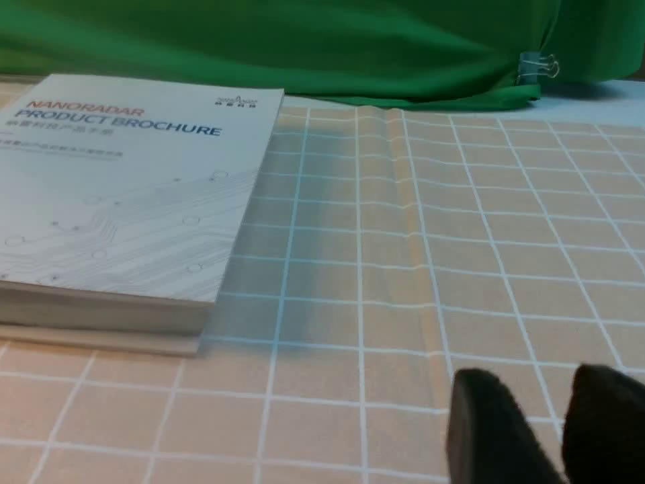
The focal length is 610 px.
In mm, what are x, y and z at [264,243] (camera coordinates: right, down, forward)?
(-38, 1, 401)

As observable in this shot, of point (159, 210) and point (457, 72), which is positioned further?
point (457, 72)

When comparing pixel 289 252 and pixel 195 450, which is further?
pixel 289 252

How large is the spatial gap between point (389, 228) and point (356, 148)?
125 millimetres

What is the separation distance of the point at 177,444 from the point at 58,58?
0.480 meters

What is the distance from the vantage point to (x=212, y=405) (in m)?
0.289

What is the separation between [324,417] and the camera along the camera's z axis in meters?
0.282

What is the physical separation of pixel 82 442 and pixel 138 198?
0.139 metres

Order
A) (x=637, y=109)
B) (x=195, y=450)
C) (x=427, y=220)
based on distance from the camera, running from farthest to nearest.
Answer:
(x=637, y=109)
(x=427, y=220)
(x=195, y=450)

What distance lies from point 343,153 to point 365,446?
0.960 feet

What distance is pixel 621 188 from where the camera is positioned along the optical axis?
45.3 cm

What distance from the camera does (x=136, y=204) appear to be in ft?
1.130

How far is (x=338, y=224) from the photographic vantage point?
419 mm

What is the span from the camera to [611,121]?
1.803ft

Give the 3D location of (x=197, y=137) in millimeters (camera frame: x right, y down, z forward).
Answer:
(-85, -71, 414)

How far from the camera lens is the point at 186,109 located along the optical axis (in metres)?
0.452

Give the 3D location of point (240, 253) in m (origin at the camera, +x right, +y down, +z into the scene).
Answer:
(-0.053, 0.008, 0.391)

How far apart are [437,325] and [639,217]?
18.7 centimetres

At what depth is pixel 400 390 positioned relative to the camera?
296 millimetres

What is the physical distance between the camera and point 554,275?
369mm

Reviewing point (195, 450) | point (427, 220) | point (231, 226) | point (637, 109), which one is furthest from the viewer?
point (637, 109)

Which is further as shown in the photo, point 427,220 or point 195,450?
point 427,220

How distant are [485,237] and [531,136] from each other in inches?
6.62
